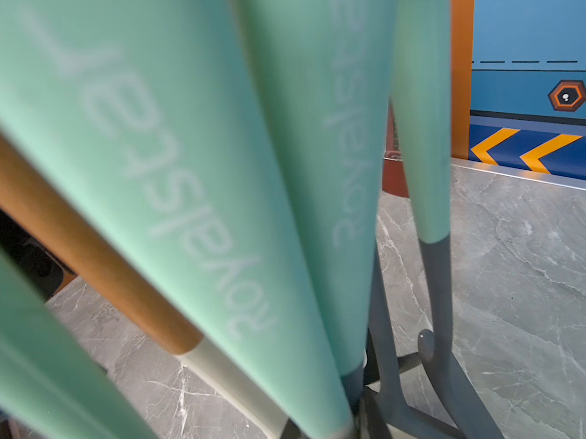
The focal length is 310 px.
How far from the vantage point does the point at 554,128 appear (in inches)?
17.19

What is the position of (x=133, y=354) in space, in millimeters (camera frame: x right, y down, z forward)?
(-242, 196, 518)

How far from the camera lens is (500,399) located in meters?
0.29

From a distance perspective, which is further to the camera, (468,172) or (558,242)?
(468,172)

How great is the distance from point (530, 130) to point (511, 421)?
1.339ft

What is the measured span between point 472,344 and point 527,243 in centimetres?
16.7

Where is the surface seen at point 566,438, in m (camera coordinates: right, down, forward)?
(0.251, 0.188, 0.250)

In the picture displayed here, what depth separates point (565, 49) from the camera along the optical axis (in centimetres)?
37.4

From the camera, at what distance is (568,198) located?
413 millimetres

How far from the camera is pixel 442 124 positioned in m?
0.09

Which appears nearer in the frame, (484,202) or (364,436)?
(364,436)

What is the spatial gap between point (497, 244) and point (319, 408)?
44.2 cm

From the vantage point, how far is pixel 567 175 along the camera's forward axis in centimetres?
45.9

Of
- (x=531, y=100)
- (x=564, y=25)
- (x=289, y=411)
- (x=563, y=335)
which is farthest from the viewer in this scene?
(x=531, y=100)

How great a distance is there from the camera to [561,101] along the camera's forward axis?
16.14 inches

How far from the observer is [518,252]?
387 millimetres

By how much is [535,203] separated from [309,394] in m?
0.52

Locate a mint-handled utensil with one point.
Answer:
[170, 189]
